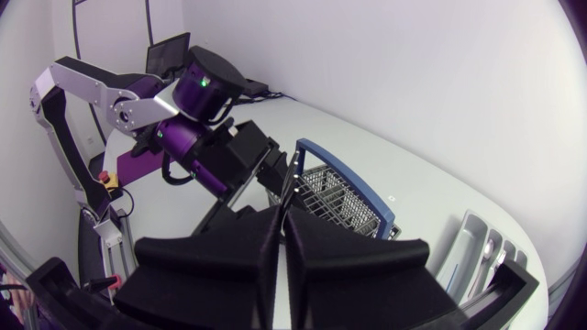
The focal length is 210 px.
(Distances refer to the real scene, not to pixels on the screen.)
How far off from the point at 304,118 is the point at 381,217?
709 mm

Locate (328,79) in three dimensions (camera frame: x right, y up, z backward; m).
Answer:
(0.190, 0.327, -0.852)

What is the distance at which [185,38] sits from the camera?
2.499 feet

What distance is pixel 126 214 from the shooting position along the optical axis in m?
0.44

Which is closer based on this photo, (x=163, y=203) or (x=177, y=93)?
(x=177, y=93)

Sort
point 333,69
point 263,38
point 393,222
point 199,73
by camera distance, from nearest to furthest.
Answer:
point 199,73 → point 393,222 → point 333,69 → point 263,38

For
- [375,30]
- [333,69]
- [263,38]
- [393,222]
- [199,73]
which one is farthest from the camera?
[263,38]

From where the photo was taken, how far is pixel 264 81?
4.044ft

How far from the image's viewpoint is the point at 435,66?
18.92 inches

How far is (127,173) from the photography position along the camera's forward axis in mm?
611

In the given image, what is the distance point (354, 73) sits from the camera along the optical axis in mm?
741

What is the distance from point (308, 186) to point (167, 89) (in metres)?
0.29

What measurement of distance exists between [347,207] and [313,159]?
1.055ft

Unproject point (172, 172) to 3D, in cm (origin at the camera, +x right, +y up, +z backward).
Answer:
(-37.1, -6.0, -61.9)

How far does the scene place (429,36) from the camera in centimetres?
44.5

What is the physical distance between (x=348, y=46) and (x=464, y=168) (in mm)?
622

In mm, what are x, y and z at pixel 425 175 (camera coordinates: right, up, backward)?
(451, -68, -561)

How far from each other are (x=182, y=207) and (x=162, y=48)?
0.96 meters

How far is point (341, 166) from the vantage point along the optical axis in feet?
0.92

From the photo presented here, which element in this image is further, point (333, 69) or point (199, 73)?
point (333, 69)

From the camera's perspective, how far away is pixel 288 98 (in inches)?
43.25

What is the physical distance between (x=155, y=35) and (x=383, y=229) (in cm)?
292.3

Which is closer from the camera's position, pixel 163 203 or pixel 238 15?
pixel 163 203
